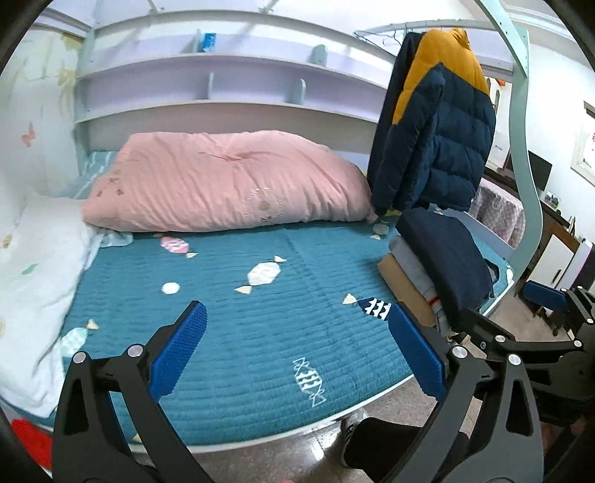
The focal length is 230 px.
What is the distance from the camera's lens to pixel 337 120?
46.53 inches

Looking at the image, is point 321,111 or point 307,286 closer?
point 307,286

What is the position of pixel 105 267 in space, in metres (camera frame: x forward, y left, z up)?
(0.444, 0.513, -0.075)

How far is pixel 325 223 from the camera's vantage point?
81.1cm

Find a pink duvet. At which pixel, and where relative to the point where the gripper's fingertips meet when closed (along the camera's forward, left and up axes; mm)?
[223,186], offset (476, 209, 185)

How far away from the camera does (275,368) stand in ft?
1.137

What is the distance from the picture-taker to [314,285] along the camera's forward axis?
542 millimetres

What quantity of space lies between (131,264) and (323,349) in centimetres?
51.6

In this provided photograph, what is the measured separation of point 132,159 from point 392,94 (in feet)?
2.944

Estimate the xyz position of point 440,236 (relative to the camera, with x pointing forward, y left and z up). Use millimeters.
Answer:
(479, -348, 9)

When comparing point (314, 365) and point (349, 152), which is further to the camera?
point (349, 152)

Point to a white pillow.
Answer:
(34, 279)

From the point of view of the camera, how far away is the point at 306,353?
1.254 feet

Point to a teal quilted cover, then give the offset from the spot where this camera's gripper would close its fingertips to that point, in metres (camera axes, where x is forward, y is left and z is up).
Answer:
(260, 316), offset (0.312, 0.076, -0.121)

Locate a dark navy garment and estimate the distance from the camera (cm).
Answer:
(444, 256), 43.0 cm

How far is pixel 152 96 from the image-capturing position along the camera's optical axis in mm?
764

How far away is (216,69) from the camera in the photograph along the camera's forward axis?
0.813m

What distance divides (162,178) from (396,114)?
706 mm

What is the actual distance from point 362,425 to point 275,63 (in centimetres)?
152.5

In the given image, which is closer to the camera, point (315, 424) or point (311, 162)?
point (315, 424)

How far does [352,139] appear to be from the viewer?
4.245 feet
